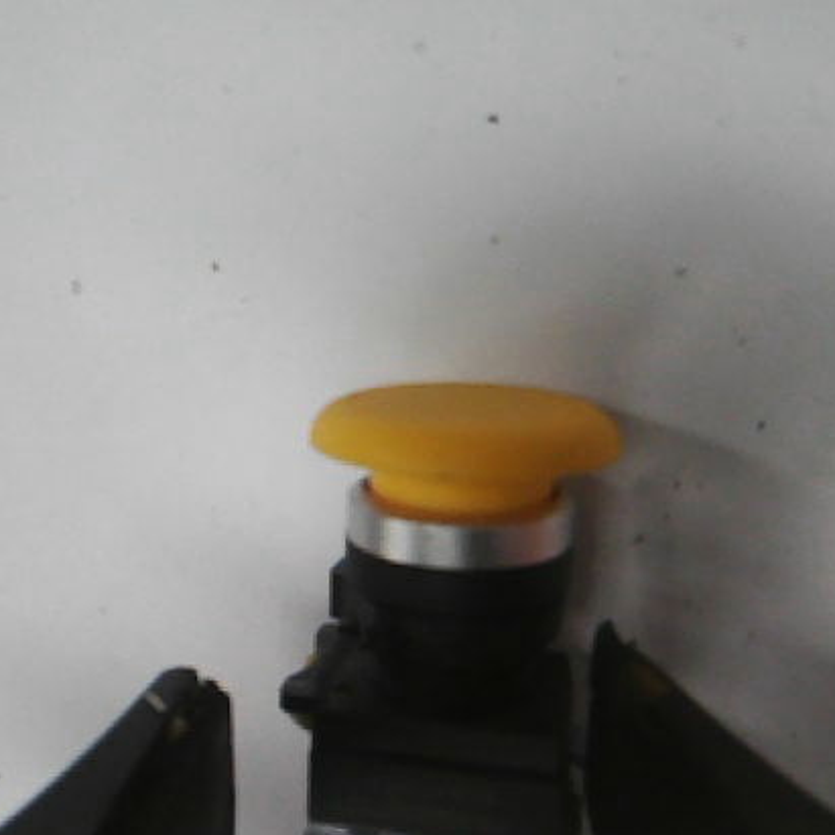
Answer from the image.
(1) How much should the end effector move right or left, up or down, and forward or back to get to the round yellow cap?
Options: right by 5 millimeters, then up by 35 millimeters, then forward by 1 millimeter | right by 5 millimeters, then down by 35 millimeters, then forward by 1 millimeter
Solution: right by 5 millimeters, then up by 35 millimeters, then forward by 1 millimeter
